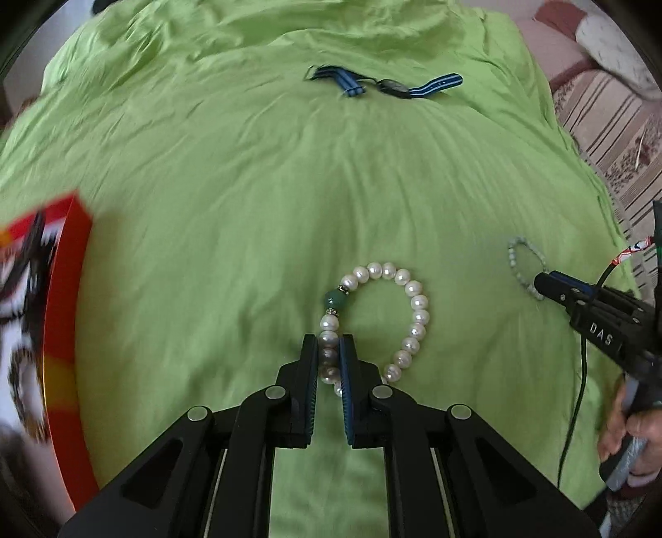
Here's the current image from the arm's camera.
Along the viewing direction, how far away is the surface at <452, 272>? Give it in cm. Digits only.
15.3
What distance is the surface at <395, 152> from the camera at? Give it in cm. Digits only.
19.4
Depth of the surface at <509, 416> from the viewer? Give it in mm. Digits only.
112
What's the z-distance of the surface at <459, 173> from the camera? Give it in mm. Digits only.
204
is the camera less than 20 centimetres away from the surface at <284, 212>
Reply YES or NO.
YES
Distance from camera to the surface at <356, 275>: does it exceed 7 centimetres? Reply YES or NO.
YES
